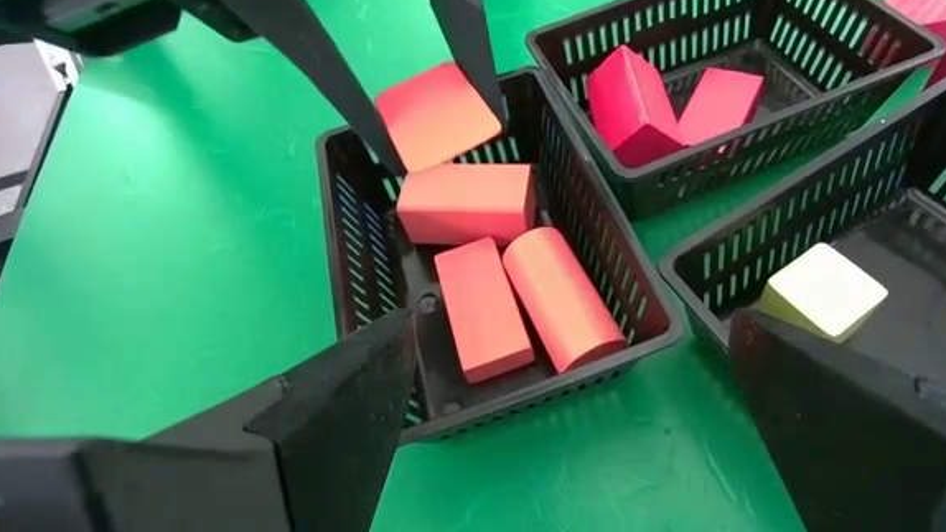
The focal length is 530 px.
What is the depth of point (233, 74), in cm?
39.0
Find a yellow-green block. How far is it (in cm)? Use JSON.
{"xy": [821, 295], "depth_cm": 19.2}
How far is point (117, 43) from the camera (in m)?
0.165
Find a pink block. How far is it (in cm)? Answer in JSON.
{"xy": [630, 109], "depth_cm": 24.7}
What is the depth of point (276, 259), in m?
0.282
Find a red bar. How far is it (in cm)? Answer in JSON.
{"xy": [495, 351], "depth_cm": 21.3}
